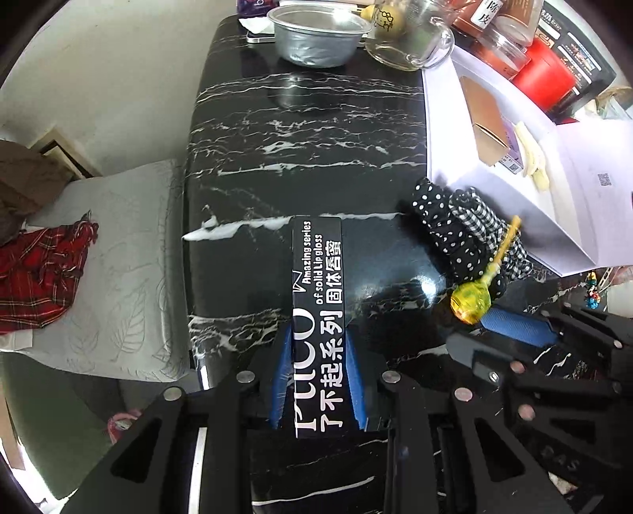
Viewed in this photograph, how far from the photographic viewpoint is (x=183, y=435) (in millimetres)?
53

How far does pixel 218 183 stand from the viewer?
0.143 m

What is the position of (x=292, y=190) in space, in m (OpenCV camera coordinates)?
(-0.015, -0.048, 0.148)

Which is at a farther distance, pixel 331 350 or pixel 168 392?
pixel 331 350

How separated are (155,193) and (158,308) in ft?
0.794

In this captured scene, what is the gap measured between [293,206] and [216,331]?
0.087m

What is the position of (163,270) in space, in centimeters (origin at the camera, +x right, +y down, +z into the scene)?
(-29.1, 0.6, 39.8)

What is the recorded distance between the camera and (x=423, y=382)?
0.441ft

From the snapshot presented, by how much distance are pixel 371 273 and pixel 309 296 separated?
0.047 m

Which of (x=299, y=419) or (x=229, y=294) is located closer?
(x=299, y=419)

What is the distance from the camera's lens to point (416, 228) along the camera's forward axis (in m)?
0.155

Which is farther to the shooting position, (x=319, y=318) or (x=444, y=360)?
(x=444, y=360)

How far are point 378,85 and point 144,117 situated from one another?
19.89 inches

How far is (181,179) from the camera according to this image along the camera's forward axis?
468 mm

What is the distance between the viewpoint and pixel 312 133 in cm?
15.9

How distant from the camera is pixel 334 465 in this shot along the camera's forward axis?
0.382 ft

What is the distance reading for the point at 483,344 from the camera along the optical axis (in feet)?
0.322
